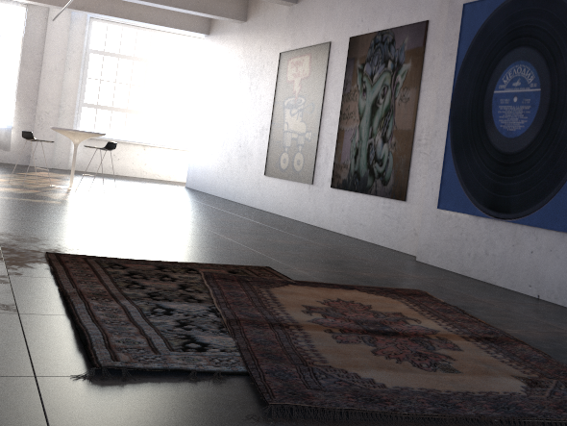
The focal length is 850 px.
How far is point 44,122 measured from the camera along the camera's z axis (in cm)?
2102

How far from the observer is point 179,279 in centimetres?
571

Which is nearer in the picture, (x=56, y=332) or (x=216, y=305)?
(x=56, y=332)

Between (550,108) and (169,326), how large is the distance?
13.7 feet

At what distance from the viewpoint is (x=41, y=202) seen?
10821 millimetres

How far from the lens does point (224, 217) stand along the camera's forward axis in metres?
11.8

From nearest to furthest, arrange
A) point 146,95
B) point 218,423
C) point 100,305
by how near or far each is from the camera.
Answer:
1. point 218,423
2. point 100,305
3. point 146,95

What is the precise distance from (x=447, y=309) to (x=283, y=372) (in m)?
2.39

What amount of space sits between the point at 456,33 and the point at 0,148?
14621mm

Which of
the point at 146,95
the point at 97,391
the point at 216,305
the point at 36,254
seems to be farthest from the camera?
the point at 146,95

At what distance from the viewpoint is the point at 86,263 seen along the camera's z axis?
19.6 ft

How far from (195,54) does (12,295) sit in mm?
18360

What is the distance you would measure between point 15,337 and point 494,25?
18.6ft

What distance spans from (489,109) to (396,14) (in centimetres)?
306

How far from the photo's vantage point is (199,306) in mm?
4761

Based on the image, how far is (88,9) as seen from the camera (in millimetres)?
18526

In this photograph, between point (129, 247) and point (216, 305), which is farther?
point (129, 247)

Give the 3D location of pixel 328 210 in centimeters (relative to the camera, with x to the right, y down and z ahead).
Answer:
(63, -4, 1192)

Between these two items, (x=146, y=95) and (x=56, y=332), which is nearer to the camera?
(x=56, y=332)

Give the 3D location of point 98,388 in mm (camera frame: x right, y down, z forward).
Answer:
(-632, 608, 3099)

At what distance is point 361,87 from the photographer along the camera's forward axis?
11227 millimetres

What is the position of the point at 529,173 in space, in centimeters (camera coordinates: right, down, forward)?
(212, -34, 716)

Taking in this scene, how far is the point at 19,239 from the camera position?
697cm
